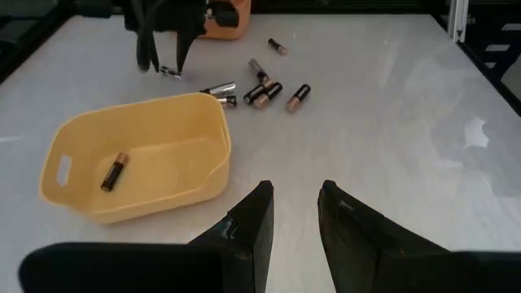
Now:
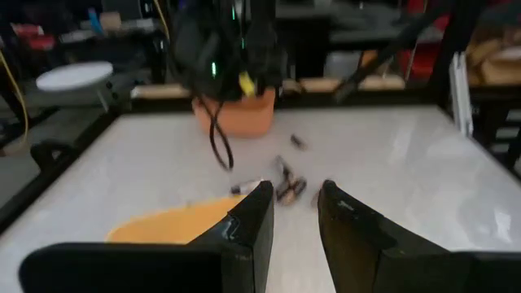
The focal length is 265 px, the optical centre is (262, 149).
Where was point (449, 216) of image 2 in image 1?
[426, 121]
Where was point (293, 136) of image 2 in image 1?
[271, 40]
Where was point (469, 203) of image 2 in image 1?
[447, 110]
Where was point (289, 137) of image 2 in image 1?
[266, 41]
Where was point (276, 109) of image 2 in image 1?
[253, 13]
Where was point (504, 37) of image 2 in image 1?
out of view
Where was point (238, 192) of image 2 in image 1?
[207, 92]
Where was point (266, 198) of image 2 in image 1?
on the gripper
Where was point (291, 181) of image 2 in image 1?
[266, 85]
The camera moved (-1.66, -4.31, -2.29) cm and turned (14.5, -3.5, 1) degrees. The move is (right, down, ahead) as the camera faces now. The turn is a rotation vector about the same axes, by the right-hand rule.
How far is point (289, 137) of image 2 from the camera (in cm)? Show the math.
Same point in image 1: (266, 41)
Lens distortion: small
With the camera's turn undone = (266, 41) rotated by (-14.5, 3.5, -1) degrees = (280, 113)
Parallax in y = 113 - 137 = -24 px
Pixels from centre = 113 - 149 = -36 px
Depth = (focal length × move down - pixels from centre × move ahead) / parallax = (265 × (-4.31) - (-36) × (-2.29)) / (-24) = (-1142.15 - 82.44) / (-24) = -1224.59 / (-24) = 51.0 cm
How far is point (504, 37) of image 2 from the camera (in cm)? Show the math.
Same point in image 1: out of view, so can't triangulate
Depth by eye ≈ 103.4 cm
